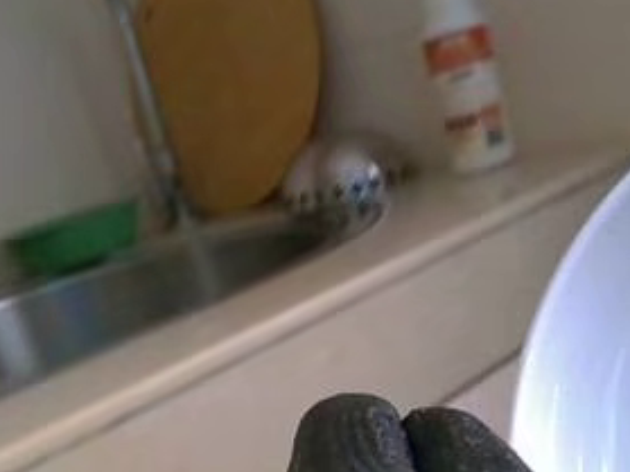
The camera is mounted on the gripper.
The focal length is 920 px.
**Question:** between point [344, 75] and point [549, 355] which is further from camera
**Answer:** point [344, 75]

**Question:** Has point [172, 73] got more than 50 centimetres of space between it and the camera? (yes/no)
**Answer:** yes

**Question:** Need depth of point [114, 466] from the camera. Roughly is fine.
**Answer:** 36 centimetres

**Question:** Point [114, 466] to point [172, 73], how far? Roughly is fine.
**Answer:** 68 centimetres

